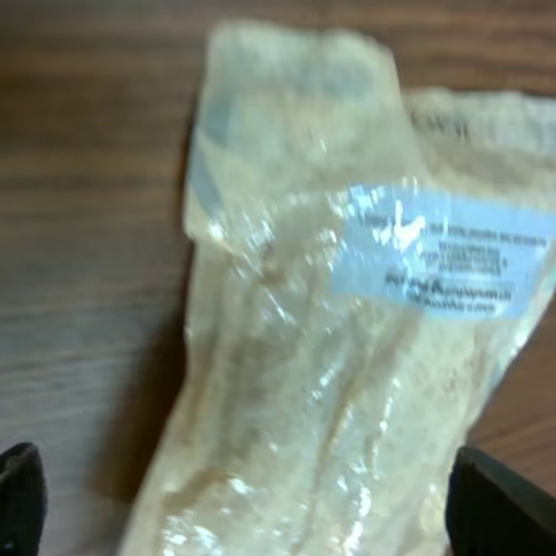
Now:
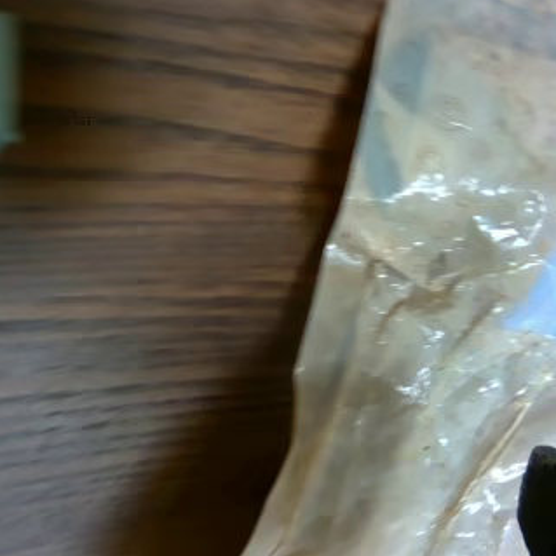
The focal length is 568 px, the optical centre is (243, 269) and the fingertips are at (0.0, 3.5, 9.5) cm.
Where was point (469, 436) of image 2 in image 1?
[335, 378]
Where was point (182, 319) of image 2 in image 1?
[108, 308]
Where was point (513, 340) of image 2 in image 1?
[347, 302]
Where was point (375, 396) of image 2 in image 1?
[252, 351]
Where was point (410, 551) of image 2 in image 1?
[305, 470]
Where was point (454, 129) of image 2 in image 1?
[253, 157]
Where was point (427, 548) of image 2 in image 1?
[318, 467]
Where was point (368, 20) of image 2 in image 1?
[194, 86]
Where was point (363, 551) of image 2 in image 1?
[260, 468]
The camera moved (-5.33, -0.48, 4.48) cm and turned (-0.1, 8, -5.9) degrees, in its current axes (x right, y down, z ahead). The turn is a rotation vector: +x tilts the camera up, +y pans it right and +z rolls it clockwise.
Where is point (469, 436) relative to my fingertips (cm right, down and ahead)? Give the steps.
In image 1: (335, 378)
Lens distortion: small
Without the rotation = (335, 378) rotated by (0.1, -8, 5.9) degrees = (244, 380)
Shift in x = 244 - 469 = -225 px
Pixels from centre = 244 - 243 = 1 px
Depth = (focal length * move right - pixels from centre * move ahead) / shift = (568 * (-5.33) - 1 * 4.48) / (-225) = (-3027.44 - 4.48) / (-225) = -3031.92 / (-225) = 13.5 cm
Right of the camera = (x - centre x) * depth / focal length = (469 - 243) * 13.5 / 568 = 5.4 cm
Down from the camera = (y - centre y) * depth / focal length = (436 - 269) * 13.5 / 568 = 4.0 cm
From the fingertips = (right, down, depth) - fingertips = (5.4, 4.0, 13.5) - (0.0, 3.5, 9.5) = (5.4, 0.5, 4.0) cm
Would the fingertips close on that exact spot? no
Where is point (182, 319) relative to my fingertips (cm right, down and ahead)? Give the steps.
In image 1: (108, 308)
Lens distortion: small
Without the rotation = (108, 308) rotated by (0.1, -8, 5.9) degrees = (17, 290)
Shift in x = 17 - 182 = -165 px
Pixels from centre = 17 - 243 = -226 px
Depth = (focal length * move right - pixels from centre * move ahead) / shift = (568 * (-5.33) - (-226) * 4.48) / (-165) = (-3027.44 - (-1012.48)) / (-165) = -2014.96 / (-165) = 12.2 cm
Right of the camera = (x - centre x) * depth / focal length = (182 - 243) * 12.2 / 568 = -1.3 cm
Down from the camera = (y - centre y) * depth / focal length = (319 - 269) * 12.2 / 568 = 1.1 cm
From the fingertips = (right, down, depth) - fingertips = (-1.3, 1.1, 12.2) - (0.0, 3.5, 9.5) = (-1.3, -2.4, 2.7) cm
Would the fingertips close on that exact spot? no
